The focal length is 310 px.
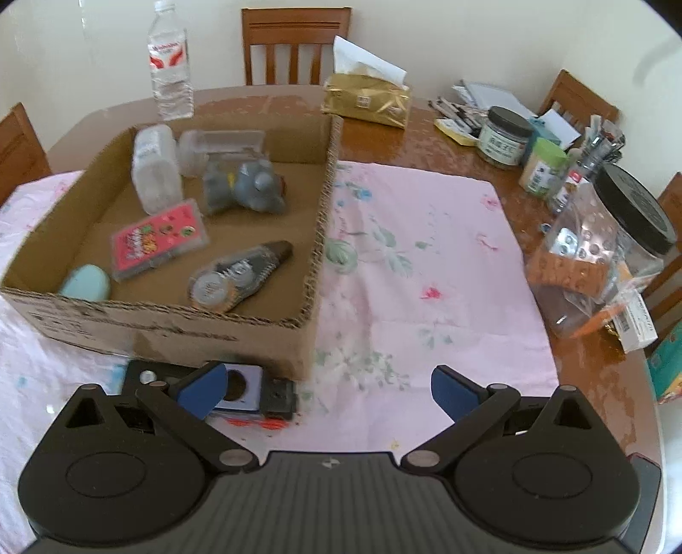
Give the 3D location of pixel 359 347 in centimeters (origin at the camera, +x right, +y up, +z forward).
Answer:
(2.1, -3.9, 22.2)

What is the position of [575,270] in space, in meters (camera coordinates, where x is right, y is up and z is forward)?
(0.225, 0.020, 0.227)

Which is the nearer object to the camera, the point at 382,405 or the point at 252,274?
the point at 382,405

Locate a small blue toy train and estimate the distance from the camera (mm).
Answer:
(252, 394), 152 mm

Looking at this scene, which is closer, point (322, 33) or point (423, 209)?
point (423, 209)

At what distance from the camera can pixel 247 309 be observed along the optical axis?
8.56 inches

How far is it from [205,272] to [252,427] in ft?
0.372

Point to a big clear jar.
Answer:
(610, 252)

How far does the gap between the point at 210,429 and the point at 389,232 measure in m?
0.255

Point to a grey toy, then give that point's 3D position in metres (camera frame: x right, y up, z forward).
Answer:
[245, 188], at (-0.070, 0.087, 0.249)

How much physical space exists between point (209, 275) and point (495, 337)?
0.227m

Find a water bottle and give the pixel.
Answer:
(171, 64)

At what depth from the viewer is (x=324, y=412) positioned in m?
0.194

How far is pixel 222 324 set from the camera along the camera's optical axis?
14.1 cm

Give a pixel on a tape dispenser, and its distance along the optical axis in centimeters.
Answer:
(239, 277), 21.6 centimeters

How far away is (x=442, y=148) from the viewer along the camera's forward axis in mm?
403

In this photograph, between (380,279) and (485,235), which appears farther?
(485,235)

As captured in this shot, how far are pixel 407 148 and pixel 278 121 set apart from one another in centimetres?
19.1

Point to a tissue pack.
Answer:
(367,100)

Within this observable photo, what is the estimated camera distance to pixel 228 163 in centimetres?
26.1

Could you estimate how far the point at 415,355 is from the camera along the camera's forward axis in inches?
8.69

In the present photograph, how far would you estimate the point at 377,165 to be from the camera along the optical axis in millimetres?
354

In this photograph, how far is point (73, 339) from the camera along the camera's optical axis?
18.7cm
